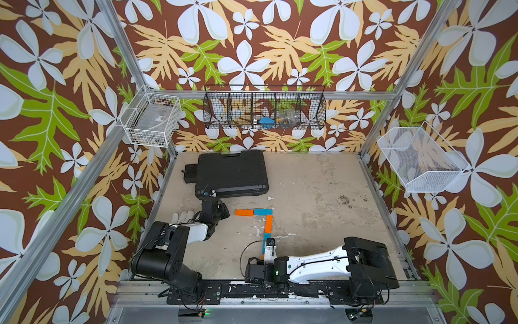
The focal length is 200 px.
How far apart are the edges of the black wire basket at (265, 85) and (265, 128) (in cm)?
21.4
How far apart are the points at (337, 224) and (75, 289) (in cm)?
99.0
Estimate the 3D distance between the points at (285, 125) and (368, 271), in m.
0.670
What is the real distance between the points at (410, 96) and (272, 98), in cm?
61.7
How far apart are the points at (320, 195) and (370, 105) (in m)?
0.533
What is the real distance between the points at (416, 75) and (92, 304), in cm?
151.3
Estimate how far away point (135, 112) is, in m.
0.830
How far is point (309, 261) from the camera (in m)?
0.519
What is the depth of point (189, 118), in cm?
108.4
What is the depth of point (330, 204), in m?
1.010
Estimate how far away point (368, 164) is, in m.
1.240
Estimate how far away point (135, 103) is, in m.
0.858
